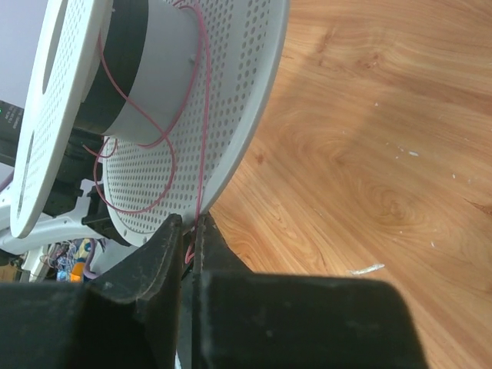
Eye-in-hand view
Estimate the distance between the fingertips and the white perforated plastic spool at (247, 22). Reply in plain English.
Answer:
89 millimetres.
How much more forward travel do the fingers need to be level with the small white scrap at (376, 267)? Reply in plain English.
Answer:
39 millimetres forward.
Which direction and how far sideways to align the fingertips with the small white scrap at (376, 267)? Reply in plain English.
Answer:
Roughly 152 millimetres to the right.
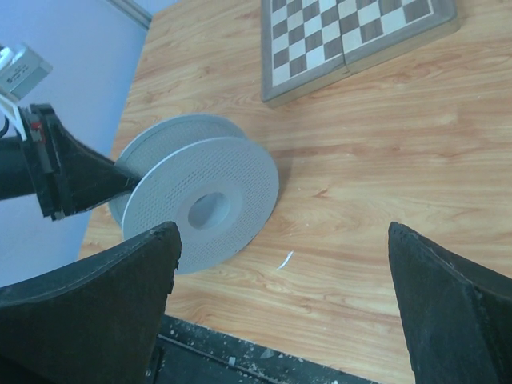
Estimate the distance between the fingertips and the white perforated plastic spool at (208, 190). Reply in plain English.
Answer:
258 millimetres.
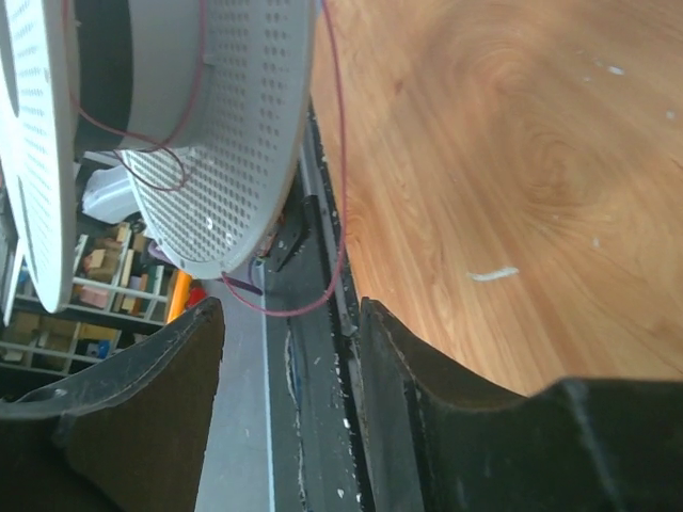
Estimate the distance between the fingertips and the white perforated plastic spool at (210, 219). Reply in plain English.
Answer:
60 millimetres.
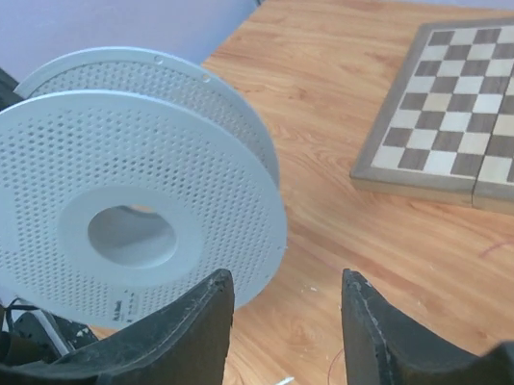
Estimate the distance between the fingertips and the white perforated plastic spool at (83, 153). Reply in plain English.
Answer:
139 millimetres.
